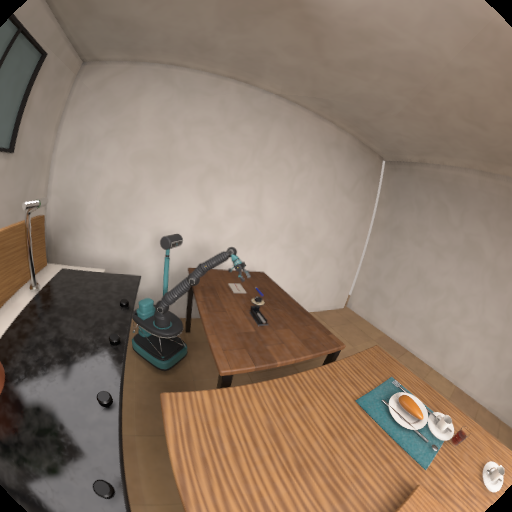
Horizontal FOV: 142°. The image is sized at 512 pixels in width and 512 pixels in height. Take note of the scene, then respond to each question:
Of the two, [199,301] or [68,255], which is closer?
[199,301]

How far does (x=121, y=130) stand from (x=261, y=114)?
1.600 meters

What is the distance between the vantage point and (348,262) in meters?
3.437

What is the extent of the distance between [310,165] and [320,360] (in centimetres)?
251.2

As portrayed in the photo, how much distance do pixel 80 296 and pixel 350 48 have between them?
2.564m

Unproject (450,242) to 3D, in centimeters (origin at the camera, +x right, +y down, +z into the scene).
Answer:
(287.1, -19.9, 209.2)

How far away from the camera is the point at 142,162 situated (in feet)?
5.819

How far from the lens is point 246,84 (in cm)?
186.4

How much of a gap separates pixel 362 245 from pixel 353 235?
375mm

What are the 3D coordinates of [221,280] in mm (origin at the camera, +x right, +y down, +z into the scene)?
(-330, 235, 1953)

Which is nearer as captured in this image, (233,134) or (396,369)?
(396,369)

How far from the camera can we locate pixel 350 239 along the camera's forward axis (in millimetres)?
3277

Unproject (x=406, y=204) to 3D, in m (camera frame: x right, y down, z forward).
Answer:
(2.581, -0.883, 2.820)

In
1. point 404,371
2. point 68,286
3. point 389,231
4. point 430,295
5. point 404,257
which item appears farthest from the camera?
point 389,231

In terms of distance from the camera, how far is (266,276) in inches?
91.56

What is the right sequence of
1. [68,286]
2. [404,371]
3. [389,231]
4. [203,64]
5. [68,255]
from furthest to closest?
[389,231]
[68,255]
[203,64]
[404,371]
[68,286]

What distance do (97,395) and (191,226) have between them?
196.7 cm

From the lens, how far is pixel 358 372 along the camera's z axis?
3.502 ft

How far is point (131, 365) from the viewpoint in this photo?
1.519m

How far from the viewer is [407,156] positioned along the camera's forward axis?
8.272ft

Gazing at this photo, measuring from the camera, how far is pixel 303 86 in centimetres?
170.6

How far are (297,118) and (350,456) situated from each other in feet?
10.359

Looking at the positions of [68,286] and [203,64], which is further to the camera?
[203,64]
